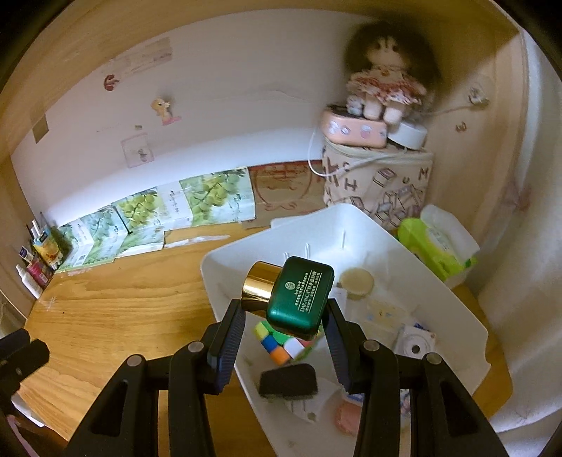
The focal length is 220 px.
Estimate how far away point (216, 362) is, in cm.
6.8
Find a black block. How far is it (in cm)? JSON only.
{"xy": [288, 381], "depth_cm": 19.2}
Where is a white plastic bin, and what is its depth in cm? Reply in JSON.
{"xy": [456, 309], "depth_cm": 18.1}
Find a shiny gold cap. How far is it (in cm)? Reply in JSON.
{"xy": [261, 285], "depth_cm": 10.3}
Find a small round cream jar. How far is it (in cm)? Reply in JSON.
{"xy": [358, 281], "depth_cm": 30.7}
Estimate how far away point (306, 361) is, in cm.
23.6
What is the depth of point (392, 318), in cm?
24.8
